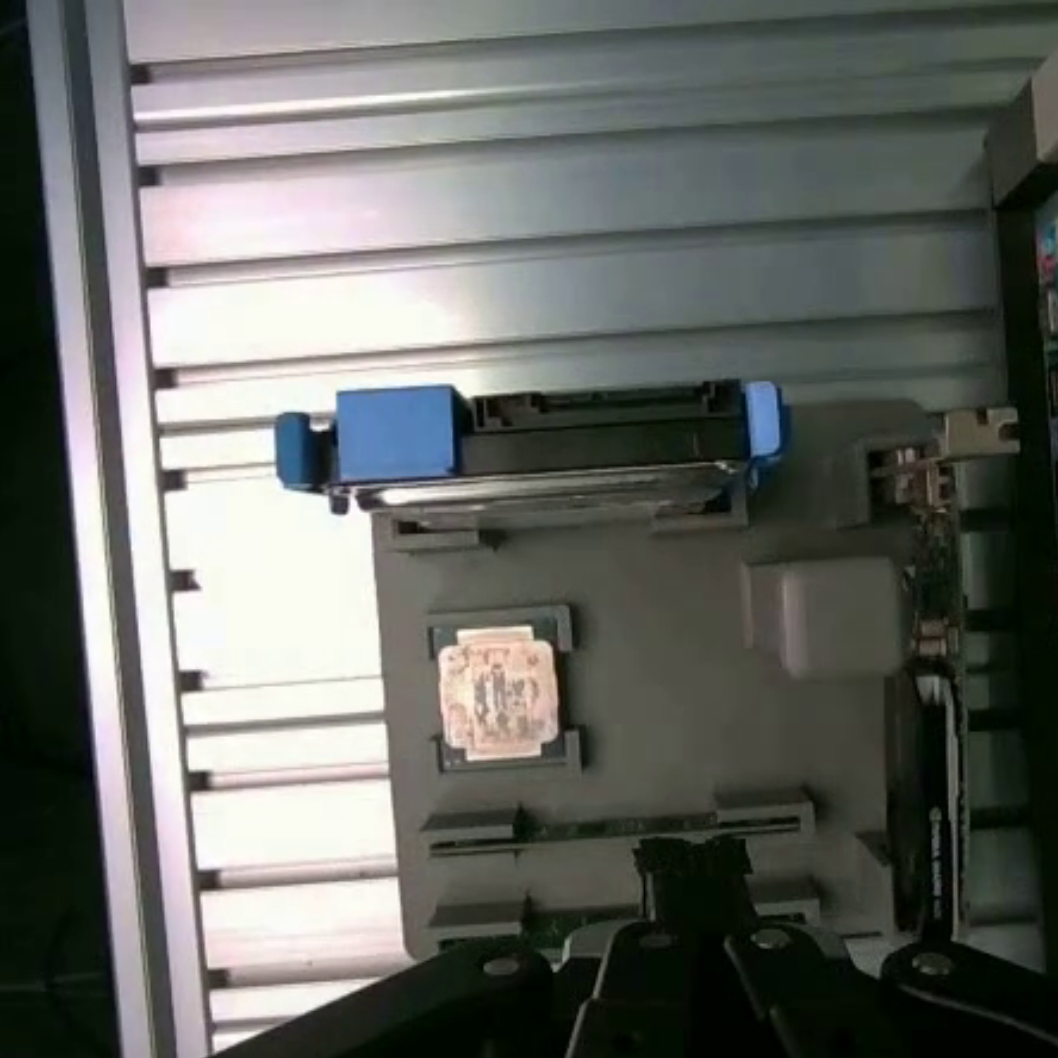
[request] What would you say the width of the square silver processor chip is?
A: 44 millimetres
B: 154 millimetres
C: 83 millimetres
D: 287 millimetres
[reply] A: 44 millimetres
